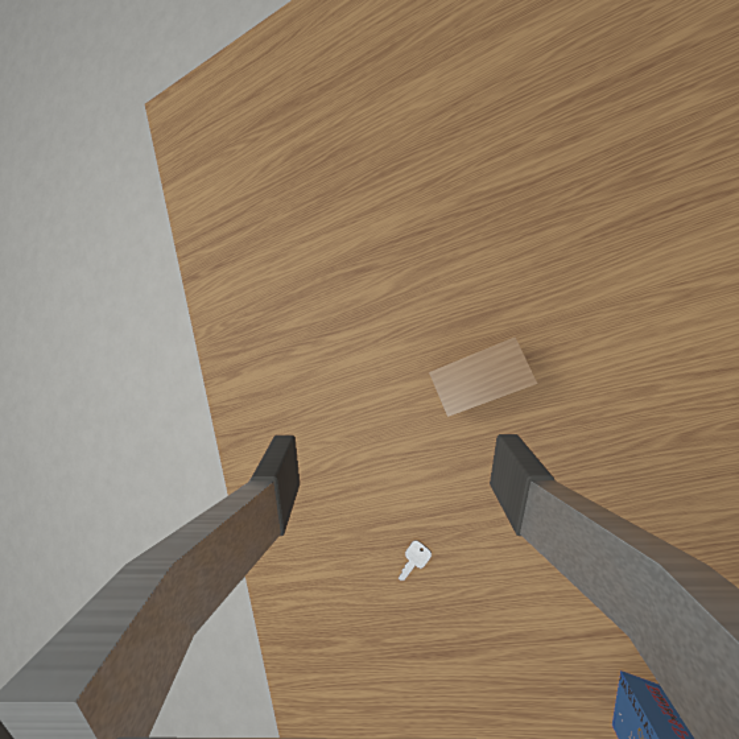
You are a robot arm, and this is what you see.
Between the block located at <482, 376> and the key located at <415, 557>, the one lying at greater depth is the key.
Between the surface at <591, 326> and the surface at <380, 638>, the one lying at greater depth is the surface at <380, 638>.
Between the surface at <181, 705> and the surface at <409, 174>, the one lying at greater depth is the surface at <181, 705>.
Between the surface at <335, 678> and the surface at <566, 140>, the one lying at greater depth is the surface at <335, 678>.
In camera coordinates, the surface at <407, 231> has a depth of thirty centimetres.
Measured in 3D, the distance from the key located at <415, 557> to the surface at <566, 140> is thirty-nine centimetres.
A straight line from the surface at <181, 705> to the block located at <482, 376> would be one hundred sixty-three centimetres long.
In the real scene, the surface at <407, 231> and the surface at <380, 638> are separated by thirty-nine centimetres, point to point.
